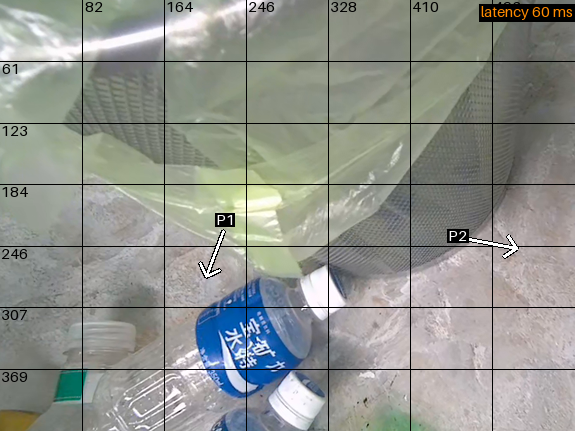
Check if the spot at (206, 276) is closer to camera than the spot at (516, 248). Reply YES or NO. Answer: NO
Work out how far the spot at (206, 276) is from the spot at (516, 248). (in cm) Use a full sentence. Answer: Going straight from the spot at (206, 276) to the spot at (516, 248) covers 24.9 cm.
